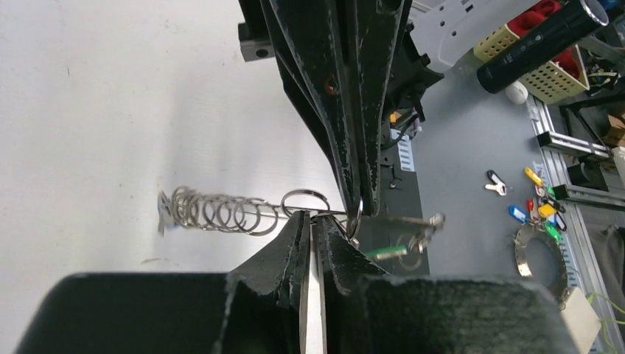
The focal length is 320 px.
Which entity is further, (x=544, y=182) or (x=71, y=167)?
(x=544, y=182)

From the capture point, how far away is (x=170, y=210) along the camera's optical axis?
34.8 centimetres

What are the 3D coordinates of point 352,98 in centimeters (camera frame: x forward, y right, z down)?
(11.4, 1.3, -2.9)

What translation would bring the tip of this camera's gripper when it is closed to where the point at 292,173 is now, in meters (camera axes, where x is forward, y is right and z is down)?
(0.276, -0.031, -0.026)

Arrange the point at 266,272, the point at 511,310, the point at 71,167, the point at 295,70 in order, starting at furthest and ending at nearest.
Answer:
the point at 71,167 → the point at 295,70 → the point at 266,272 → the point at 511,310

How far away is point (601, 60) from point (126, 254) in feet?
12.32

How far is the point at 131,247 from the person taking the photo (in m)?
0.32

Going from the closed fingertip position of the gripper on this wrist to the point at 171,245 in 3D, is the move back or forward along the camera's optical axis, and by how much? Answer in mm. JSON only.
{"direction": "forward", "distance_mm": 188}

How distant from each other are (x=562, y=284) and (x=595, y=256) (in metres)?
0.17

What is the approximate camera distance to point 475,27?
34.9cm

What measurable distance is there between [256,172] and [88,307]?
37.8cm

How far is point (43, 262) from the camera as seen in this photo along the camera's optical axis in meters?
0.29

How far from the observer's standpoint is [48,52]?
34.9cm

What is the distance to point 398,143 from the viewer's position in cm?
52.6

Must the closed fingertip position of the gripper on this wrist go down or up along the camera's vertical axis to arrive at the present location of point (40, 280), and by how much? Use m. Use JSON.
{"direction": "down", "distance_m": 0.072}

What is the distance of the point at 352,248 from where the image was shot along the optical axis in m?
0.10

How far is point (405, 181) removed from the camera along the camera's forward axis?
0.50 m

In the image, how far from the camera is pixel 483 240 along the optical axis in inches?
21.10

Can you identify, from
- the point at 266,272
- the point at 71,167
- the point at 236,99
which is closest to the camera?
the point at 266,272

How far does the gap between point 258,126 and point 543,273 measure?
1.830 ft

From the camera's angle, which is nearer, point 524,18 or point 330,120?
point 330,120

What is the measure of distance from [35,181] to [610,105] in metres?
3.64

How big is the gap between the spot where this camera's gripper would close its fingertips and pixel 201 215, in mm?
246

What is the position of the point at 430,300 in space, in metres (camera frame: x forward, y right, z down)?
(0.032, 0.011, 0.012)

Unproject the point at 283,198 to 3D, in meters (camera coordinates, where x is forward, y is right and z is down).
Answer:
(0.400, -0.041, 0.024)

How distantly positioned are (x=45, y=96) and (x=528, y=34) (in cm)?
77.0

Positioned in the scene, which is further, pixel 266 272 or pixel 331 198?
pixel 331 198
